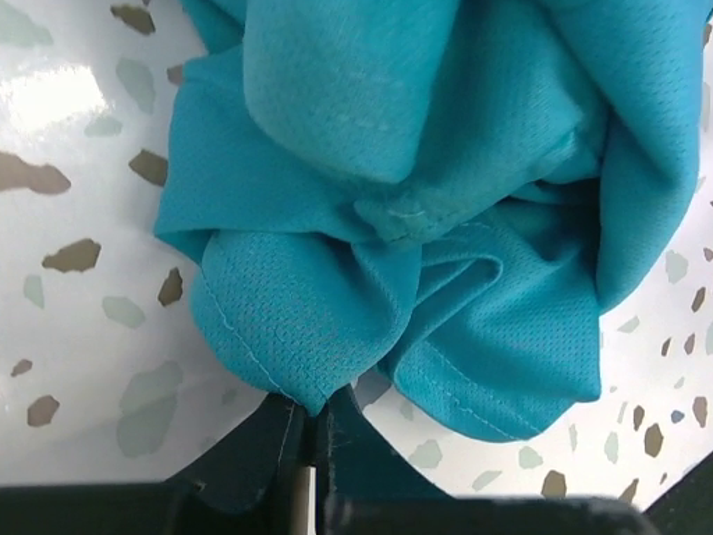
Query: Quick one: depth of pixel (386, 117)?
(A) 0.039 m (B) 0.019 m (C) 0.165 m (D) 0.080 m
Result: (D) 0.080 m
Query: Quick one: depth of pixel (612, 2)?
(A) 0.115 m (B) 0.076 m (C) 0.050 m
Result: (B) 0.076 m
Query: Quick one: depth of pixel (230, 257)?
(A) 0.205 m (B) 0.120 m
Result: (B) 0.120 m
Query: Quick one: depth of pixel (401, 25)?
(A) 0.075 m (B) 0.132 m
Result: (A) 0.075 m
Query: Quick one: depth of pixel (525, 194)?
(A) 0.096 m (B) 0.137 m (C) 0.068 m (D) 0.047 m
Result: (B) 0.137 m
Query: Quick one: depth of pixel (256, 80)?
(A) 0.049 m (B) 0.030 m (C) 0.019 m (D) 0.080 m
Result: (D) 0.080 m
